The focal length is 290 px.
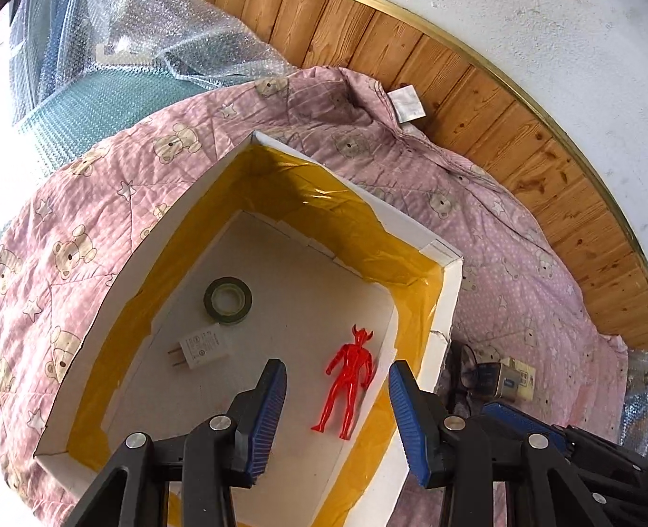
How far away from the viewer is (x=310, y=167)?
0.24m

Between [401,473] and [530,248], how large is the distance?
1.699 ft

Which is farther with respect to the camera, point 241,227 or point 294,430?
point 241,227

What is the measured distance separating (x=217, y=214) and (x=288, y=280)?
0.334 feet

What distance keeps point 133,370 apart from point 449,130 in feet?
1.89

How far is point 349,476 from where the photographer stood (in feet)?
0.66

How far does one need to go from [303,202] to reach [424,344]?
0.17 metres

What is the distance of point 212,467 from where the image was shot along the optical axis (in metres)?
0.05

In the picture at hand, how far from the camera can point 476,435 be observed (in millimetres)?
62

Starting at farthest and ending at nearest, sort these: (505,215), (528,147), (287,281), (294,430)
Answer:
(505,215) > (528,147) > (287,281) > (294,430)

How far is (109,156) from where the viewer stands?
0.904 feet

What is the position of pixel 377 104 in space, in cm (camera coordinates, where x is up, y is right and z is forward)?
(27.3, 8.7, 43.9)

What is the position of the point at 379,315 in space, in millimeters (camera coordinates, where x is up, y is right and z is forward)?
(-58, 62, 320)

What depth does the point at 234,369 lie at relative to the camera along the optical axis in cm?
25.2

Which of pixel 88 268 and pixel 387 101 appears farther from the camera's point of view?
pixel 387 101

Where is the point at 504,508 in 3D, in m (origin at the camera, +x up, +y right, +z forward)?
(-0.345, 0.259, 0.245)

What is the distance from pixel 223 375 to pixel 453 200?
418 mm

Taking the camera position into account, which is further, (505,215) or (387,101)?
(505,215)

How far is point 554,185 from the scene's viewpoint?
1.315 feet

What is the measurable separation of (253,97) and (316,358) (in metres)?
0.37

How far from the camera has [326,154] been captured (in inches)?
16.07

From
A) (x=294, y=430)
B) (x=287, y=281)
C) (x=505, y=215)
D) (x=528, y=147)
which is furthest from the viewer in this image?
(x=505, y=215)

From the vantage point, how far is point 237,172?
0.823ft
